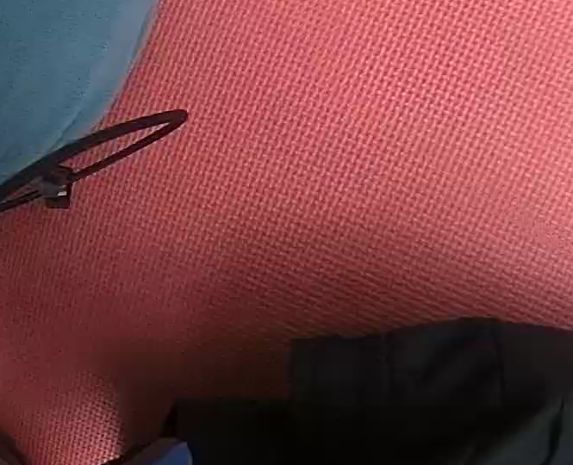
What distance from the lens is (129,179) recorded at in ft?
1.22

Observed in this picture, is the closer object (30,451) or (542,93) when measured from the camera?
(542,93)

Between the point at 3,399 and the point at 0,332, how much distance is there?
55 millimetres

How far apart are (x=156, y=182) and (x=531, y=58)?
0.711 ft

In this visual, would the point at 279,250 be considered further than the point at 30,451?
No

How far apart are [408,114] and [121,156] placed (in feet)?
0.54

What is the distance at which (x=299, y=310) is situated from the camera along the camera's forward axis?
0.37m

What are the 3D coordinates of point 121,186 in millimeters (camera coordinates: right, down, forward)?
(-98, -28, 375)

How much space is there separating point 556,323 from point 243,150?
0.20 meters

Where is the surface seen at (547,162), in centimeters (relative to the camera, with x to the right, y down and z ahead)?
(13.6, -3.9, 32.0)

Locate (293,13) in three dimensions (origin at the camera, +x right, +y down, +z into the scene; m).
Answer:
(0.001, -0.117, 0.333)

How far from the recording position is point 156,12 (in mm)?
347

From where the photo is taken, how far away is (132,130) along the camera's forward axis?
36.3 cm

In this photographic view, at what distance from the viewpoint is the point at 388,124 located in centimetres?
33.4

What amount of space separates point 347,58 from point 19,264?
24.7 centimetres

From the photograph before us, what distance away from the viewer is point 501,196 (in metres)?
0.33

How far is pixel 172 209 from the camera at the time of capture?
0.37 m

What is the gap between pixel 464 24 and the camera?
12.40 inches

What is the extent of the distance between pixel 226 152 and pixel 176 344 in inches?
4.77

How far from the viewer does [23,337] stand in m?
0.42
